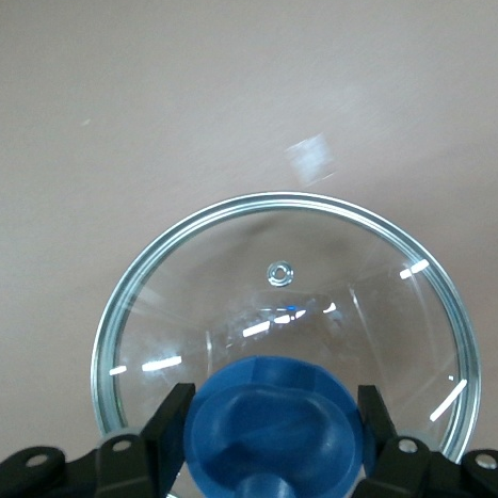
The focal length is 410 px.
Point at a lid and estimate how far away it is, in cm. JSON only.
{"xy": [309, 278], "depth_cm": 27.9}
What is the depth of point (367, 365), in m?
0.285
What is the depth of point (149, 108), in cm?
28.2
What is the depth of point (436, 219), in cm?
29.7
